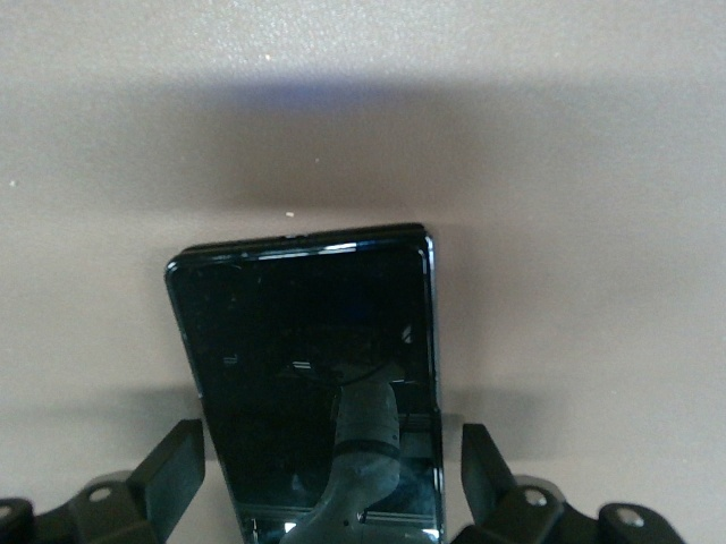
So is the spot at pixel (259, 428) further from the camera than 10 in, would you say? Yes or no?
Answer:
no
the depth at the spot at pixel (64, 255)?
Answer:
4.8 in
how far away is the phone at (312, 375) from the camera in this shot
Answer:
4.9 in
